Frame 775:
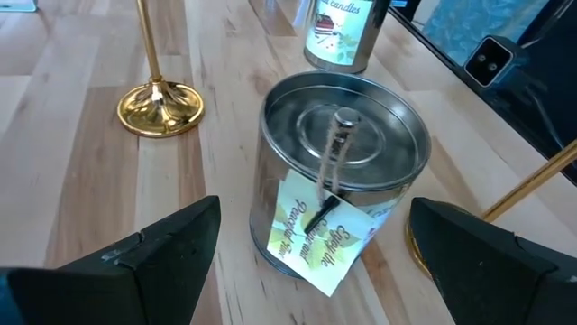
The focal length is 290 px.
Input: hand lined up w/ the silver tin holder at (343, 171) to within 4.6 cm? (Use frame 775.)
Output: Yes.
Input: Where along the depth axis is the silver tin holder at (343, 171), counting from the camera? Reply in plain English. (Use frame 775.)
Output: The depth at the silver tin holder at (343, 171) is 10.8 cm.
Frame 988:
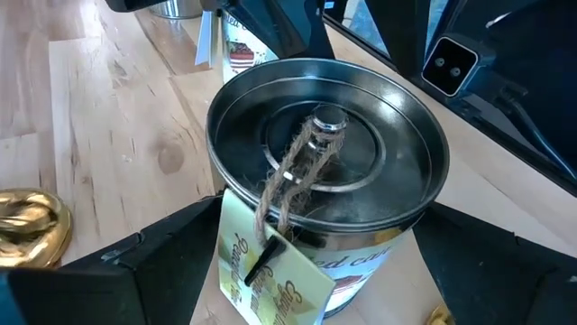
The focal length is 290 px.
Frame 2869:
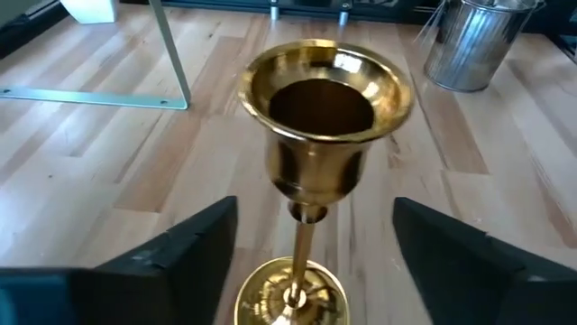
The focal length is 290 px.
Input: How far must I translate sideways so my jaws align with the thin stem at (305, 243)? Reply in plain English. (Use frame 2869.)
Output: The sideways correction needed to align the end effector with the thin stem at (305, 243) is 0.5 cm left.
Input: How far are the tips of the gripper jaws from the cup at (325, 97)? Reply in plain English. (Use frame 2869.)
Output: Distance from the claw tips to the cup at (325, 97) is estimated at 5.2 cm.
